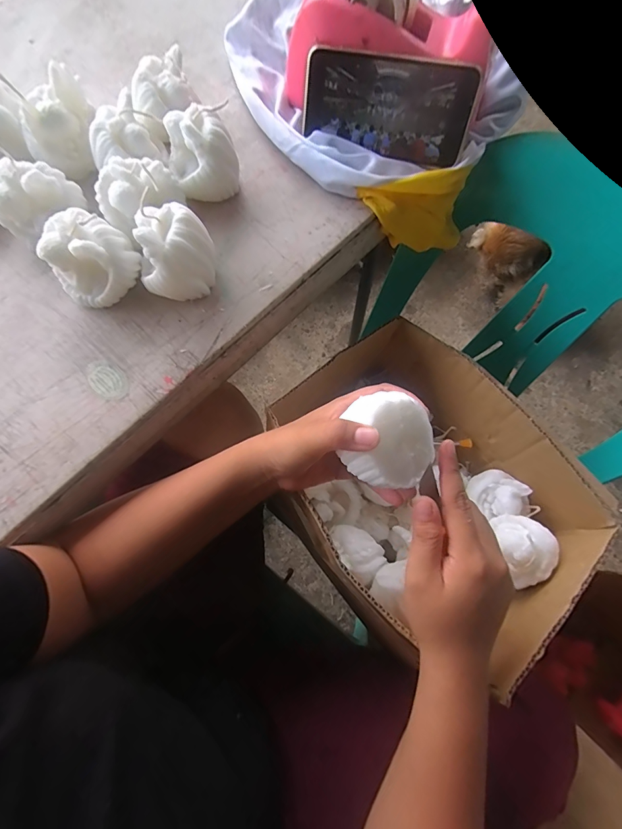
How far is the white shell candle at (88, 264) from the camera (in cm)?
30.3
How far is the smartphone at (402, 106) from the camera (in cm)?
35.7
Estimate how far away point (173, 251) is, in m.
0.281
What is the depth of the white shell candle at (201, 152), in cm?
34.1
